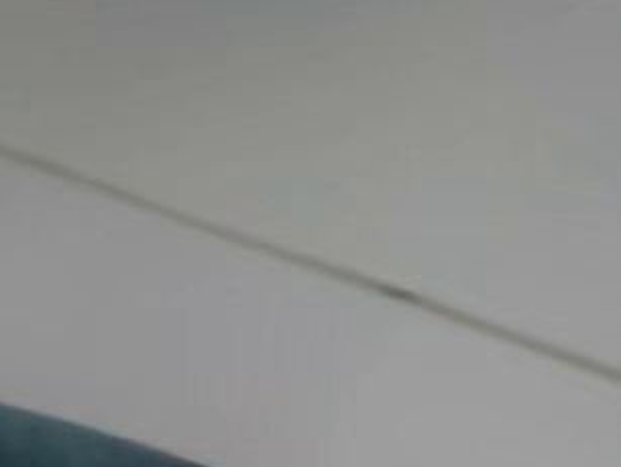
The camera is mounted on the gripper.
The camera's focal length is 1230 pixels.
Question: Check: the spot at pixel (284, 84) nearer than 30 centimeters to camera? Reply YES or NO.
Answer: NO.

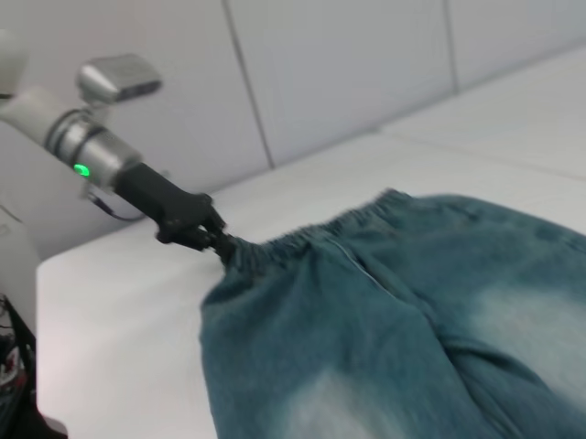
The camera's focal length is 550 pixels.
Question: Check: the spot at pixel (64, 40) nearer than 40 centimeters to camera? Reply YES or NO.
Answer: NO.

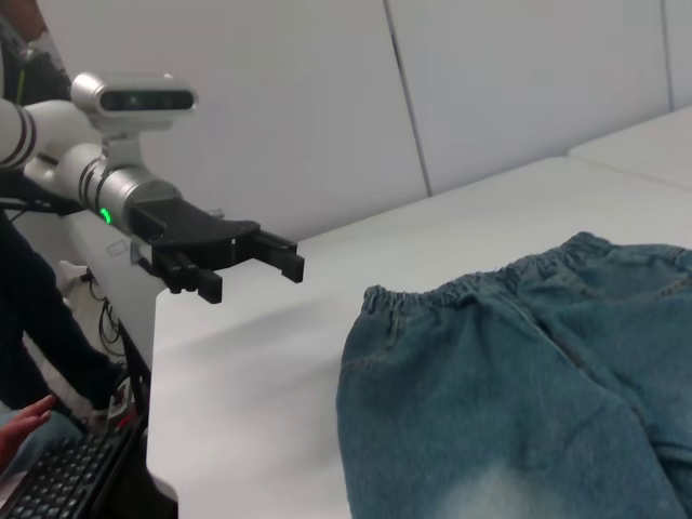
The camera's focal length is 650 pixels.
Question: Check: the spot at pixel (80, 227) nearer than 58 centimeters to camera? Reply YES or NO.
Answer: NO.

